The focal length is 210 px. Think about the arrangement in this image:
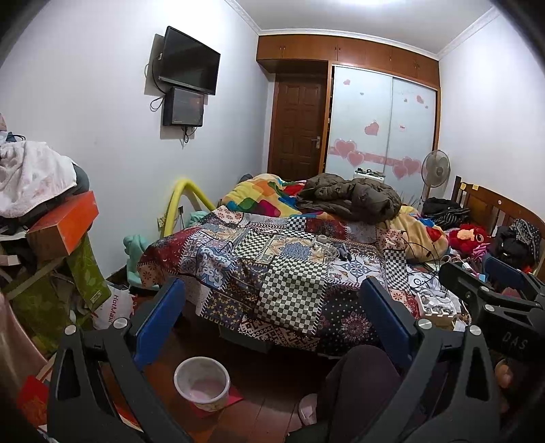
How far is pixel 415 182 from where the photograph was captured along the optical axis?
226.0cm

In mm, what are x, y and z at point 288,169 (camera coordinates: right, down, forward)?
(253, -815, 3324)

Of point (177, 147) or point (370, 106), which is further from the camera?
point (370, 106)

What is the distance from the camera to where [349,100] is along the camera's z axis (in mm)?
2159

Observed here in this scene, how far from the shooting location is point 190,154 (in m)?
1.609

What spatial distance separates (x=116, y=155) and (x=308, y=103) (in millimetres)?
2806

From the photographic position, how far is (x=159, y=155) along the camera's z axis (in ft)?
4.163

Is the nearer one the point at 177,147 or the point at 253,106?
the point at 177,147

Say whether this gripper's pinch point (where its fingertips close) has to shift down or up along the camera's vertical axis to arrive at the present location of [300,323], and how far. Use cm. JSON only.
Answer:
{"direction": "down", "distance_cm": 27.6}

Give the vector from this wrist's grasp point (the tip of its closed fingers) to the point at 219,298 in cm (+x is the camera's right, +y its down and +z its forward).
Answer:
(-16.9, 21.2, 48.1)

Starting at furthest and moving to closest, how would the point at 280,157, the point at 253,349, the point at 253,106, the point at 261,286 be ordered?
1. the point at 280,157
2. the point at 253,106
3. the point at 253,349
4. the point at 261,286

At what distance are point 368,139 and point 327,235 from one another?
6.230 ft

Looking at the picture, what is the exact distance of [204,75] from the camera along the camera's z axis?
133.8cm

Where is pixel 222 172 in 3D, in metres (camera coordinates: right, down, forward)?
(-0.551, -0.515, 2.201)

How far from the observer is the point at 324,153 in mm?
2492

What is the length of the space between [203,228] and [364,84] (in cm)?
254.5

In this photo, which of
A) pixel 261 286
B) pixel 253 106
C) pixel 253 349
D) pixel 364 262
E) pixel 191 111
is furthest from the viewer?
pixel 253 106

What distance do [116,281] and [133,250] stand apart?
1.073 feet

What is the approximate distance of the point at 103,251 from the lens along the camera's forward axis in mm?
932

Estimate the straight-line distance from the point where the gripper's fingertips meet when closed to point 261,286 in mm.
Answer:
520

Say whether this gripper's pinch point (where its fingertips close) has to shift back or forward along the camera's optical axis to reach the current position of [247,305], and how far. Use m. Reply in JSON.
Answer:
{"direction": "forward", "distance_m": 0.485}

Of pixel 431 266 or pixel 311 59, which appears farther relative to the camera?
pixel 311 59

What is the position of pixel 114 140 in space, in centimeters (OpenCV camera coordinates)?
(-90.3, -45.2, 87.7)

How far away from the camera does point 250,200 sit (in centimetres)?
119.8

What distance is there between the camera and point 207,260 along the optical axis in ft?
2.079

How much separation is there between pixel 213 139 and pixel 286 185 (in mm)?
935

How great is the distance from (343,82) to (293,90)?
0.995 m
